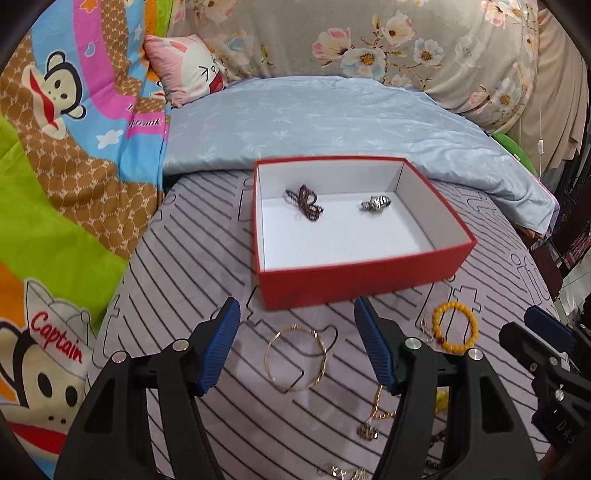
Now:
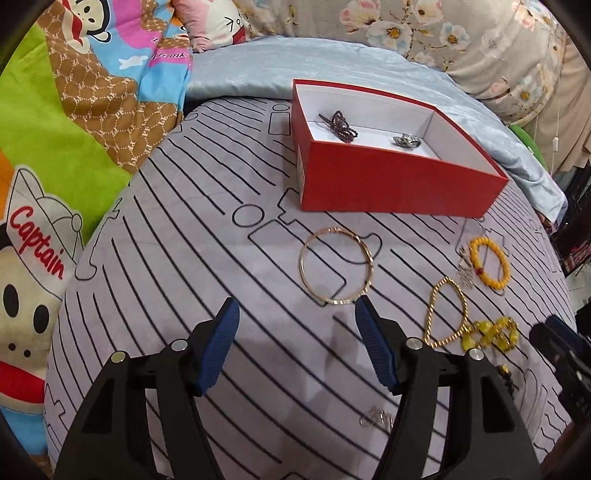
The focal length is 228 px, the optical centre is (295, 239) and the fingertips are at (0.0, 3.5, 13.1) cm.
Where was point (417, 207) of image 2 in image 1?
[378, 289]
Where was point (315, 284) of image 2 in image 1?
[278, 376]
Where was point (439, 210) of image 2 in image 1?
[401, 285]
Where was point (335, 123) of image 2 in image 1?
[301, 198]
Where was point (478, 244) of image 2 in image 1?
[442, 312]
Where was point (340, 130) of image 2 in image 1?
[306, 206]
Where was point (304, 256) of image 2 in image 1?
[268, 354]
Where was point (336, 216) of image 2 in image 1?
[297, 312]
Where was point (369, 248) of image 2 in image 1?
[325, 341]
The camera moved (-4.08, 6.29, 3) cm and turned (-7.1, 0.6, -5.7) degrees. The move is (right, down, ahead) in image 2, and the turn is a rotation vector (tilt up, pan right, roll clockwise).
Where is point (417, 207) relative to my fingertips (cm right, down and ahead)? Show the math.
In image 1: (378, 289)
Lens distortion: too large to triangulate
Estimated depth ≈ 19.0 cm
Right of the camera ≈ 11.5 cm
Down from the camera ≈ -3.0 cm
From the fingertips = (right, down, depth) - fingertips = (11.5, -3.0, 19.0) - (0.0, 3.5, 13.1) = (11.5, -6.5, 5.9) cm
Between the fingers? no
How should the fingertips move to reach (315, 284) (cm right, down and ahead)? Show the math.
In image 1: (278, 376)
Lens distortion: too large to triangulate
Estimated depth ≈ 15.1 cm
Right of the camera = (x - centre x) × depth / focal length = (315 - 295) × 15.1 / 228 = 1.3 cm
Down from the camera = (y - centre y) × depth / focal length = (284 - 239) × 15.1 / 228 = 3.0 cm
From the fingertips = (right, down, depth) - fingertips = (1.3, 3.0, 15.1) - (0.0, 3.5, 13.1) = (1.3, -0.5, 2.0) cm
Between the fingers? no
